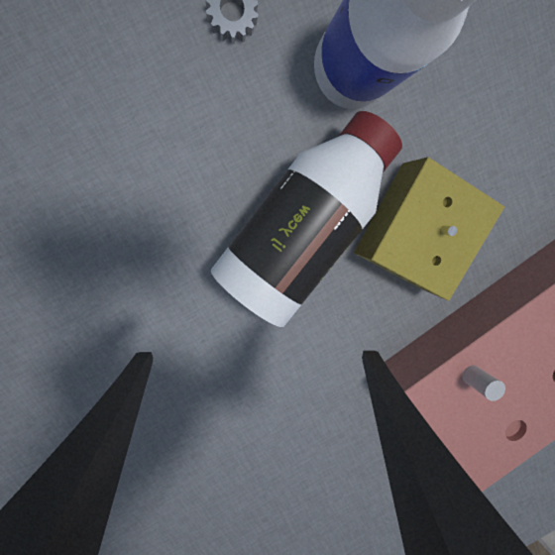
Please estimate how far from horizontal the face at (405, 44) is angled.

62 degrees

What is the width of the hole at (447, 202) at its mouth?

6 millimetres

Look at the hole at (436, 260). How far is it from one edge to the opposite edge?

6 millimetres

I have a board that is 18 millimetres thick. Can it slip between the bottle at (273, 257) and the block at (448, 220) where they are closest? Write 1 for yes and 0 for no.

0

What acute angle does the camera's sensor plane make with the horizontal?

15 degrees

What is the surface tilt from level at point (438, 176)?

0 degrees

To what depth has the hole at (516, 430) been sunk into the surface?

5 millimetres

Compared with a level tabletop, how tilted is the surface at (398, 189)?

90 degrees

